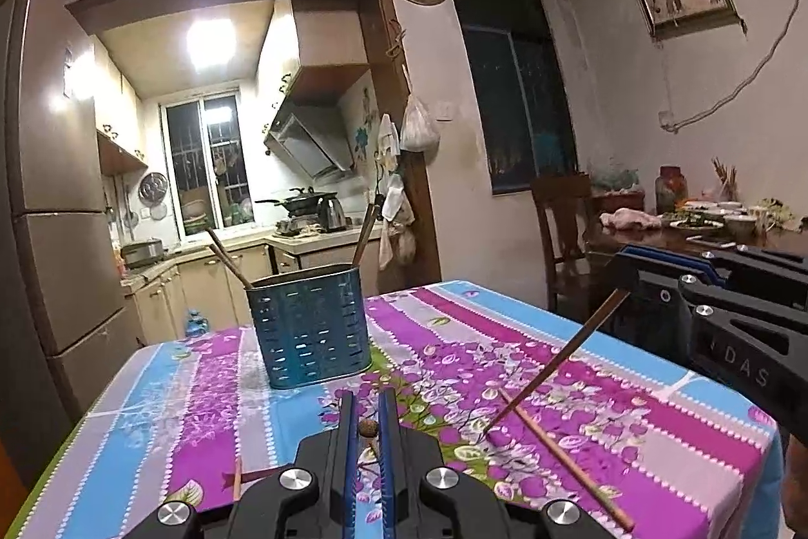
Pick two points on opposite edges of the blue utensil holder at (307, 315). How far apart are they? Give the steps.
Actual size ≈ 14.6 cm
Edge pixels: (257, 337), (364, 314)
Size in pixels = √((364 − 257)² + (337 − 314)²) = 109 px
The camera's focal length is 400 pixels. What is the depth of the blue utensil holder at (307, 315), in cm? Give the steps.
Depth = focal length × actual size / size in pixels = 400 × 14.6 / 109 = 53.6 cm
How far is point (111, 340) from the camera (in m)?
1.048
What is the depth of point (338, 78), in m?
1.974
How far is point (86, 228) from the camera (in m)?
1.001
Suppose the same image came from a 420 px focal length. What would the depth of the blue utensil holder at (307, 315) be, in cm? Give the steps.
Depth = focal length × actual size / size in pixels = 420 × 14.6 / 109 = 56.3 cm
